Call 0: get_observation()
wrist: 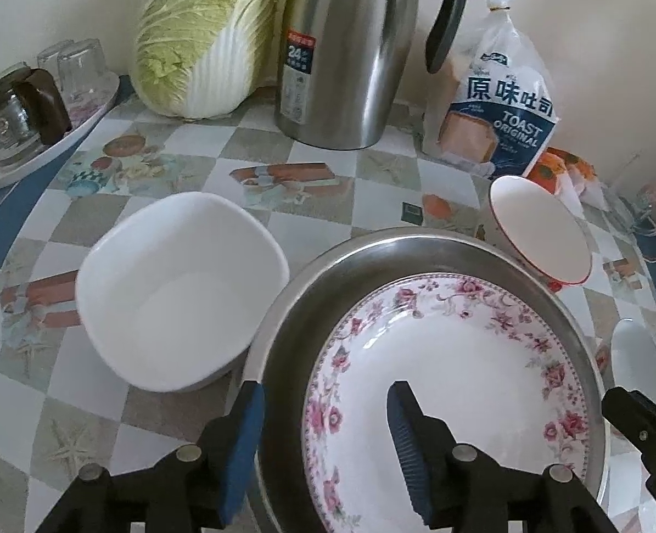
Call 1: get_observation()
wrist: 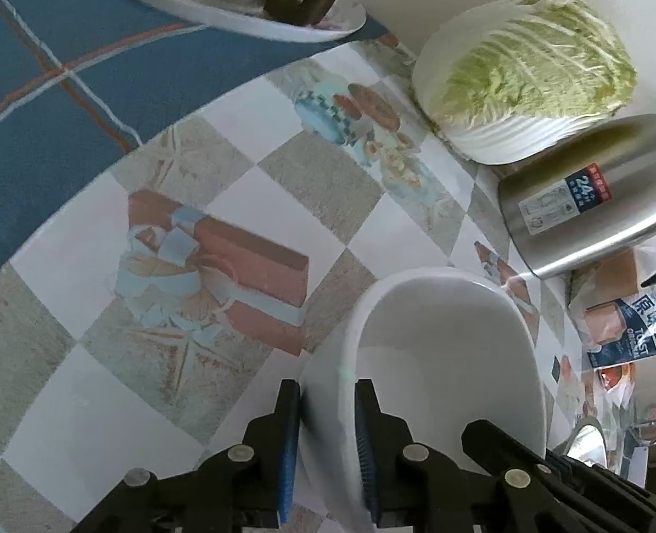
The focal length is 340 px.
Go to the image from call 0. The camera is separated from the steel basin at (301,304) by 6.5 inches.
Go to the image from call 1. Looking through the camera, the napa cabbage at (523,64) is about 7.3 inches away.
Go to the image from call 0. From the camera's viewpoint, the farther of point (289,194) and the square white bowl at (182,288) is point (289,194).
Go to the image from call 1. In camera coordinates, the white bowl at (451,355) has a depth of 5.9 inches.
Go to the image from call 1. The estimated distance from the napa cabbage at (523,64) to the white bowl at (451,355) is 8.5 inches.
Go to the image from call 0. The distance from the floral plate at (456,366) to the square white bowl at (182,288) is 7.5 inches.
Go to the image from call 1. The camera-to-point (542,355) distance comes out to 10.5 inches.
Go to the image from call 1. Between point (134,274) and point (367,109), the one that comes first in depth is point (134,274).
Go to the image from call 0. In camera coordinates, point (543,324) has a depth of 7.4 inches.
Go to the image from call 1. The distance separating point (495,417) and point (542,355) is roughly 7.3 inches.
